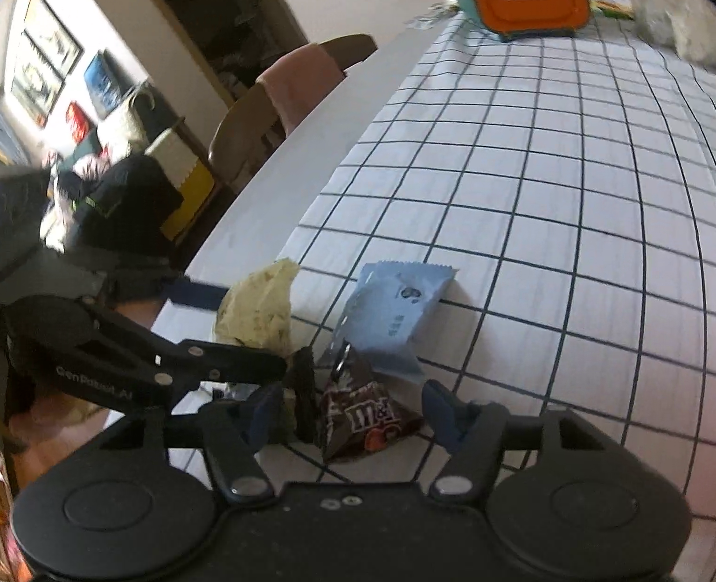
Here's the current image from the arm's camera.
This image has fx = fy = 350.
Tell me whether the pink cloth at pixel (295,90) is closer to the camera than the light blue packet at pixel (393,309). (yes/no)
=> no
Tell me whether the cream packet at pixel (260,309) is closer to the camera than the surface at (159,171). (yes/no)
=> yes
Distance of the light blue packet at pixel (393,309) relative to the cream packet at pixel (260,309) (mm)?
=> 73
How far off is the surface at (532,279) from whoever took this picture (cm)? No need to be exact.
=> 19
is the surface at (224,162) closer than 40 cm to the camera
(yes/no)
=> no
